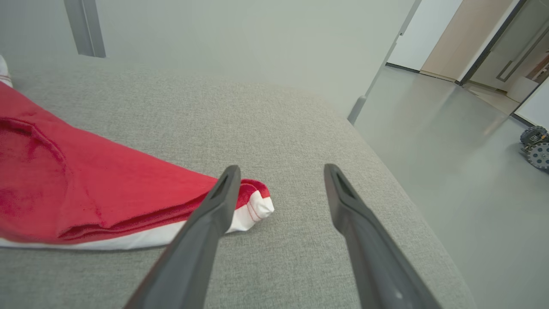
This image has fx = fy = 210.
State how much farther from the camera the surface at (448, 207) is than the garment at (86, 180). -> 1.12 meters
At what distance from the camera does the floor at (429, 129) appear? -> 2.01 meters
camera distance: the surface at (87, 61) less than the surface at (450, 53)? True or false? -> True
Could you check which is nearer to the camera, the surface at (421, 130) or the surface at (418, 84)? -> The surface at (421, 130)
How far is the surface at (389, 203) from me, looking through this camera? -> 0.26 meters
What distance separates the floor at (429, 129) from the surface at (81, 245)? -> 2.49 meters
Depth estimate for the surface at (81, 245), please. -> 0.13 meters
Find the distance between the garment at (86, 180) and the surface at (418, 84). -> 3.78 meters
